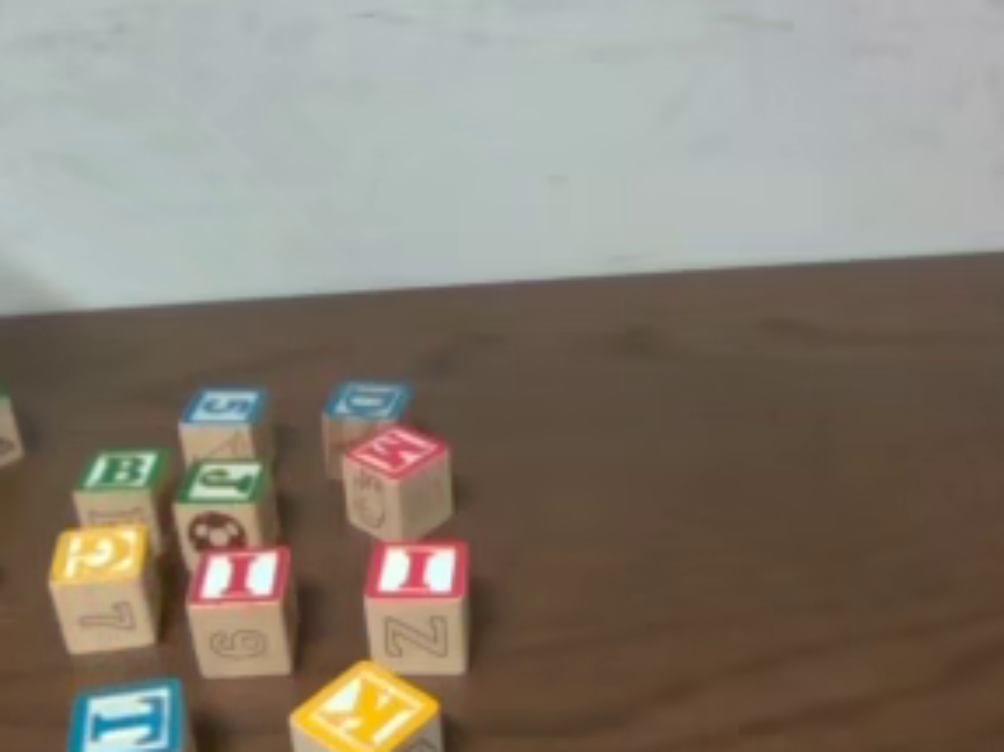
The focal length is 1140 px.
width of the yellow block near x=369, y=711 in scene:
0.03 m
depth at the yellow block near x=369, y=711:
0.30 m
